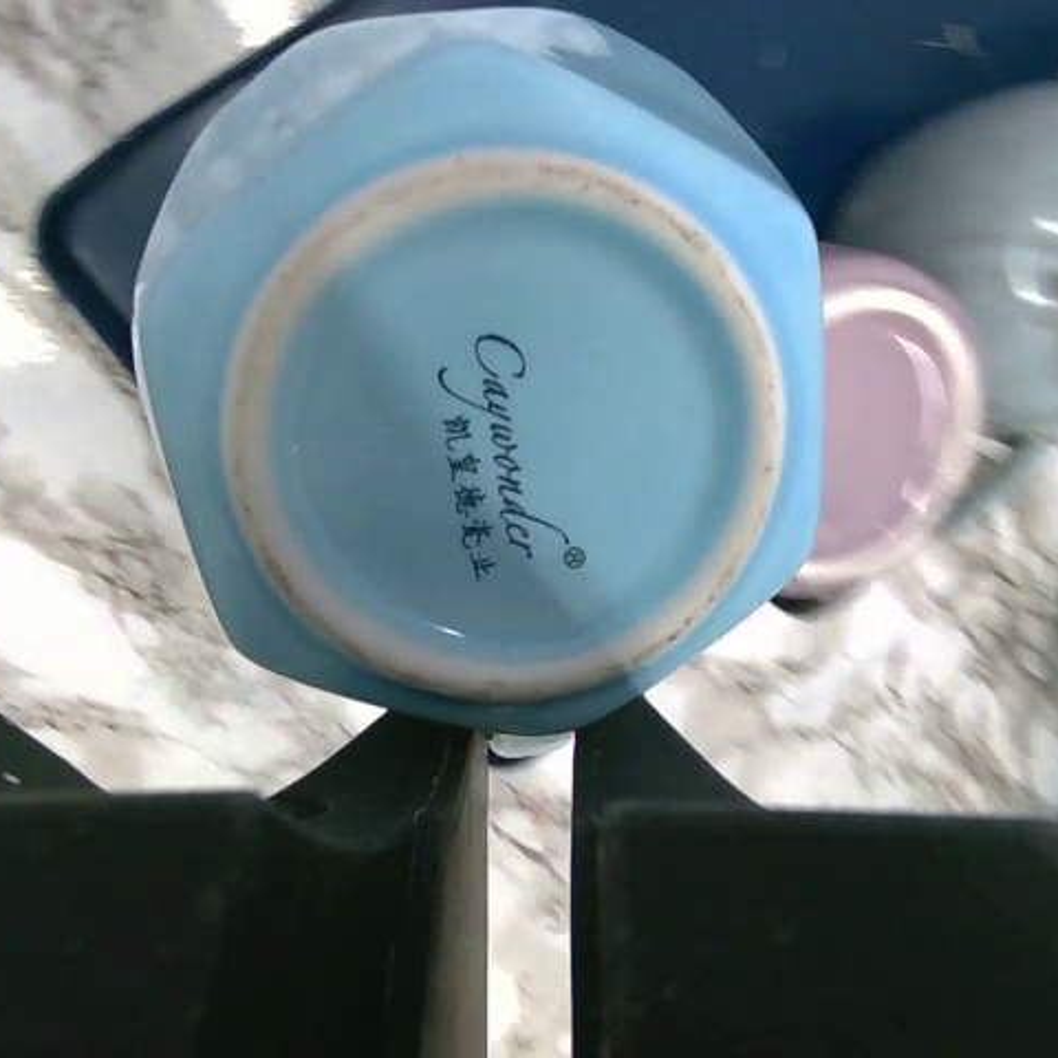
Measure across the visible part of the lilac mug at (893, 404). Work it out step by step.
Physical span ≈ 7.4 cm
Opposite edges: (873, 575), (910, 268)
Apparent span = sqrt((910 - 873)^2 + (575 - 268)^2) = 309 px
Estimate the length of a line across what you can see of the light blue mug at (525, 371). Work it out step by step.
Physical span ≈ 6.3 cm
Opposite edges: (137, 371), (821, 371)
Apparent span = 821 - 137 = 684 px
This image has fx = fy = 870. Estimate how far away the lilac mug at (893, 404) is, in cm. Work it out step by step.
Depth = focal length * physical span / apparent span = 870 * 7.4 / 309 = 20.8 cm
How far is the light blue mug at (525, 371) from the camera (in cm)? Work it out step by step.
Depth = focal length * physical span / apparent span = 870 * 6.3 / 684 = 8.0 cm
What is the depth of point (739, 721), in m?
0.340
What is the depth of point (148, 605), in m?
0.245
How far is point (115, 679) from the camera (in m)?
0.249
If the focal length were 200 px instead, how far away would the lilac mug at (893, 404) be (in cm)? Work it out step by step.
Depth = focal length * physical span / apparent span = 200 * 7.4 / 309 = 4.8 cm
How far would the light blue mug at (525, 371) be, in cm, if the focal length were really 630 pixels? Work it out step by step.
Depth = focal length * physical span / apparent span = 630 * 6.3 / 684 = 5.8 cm
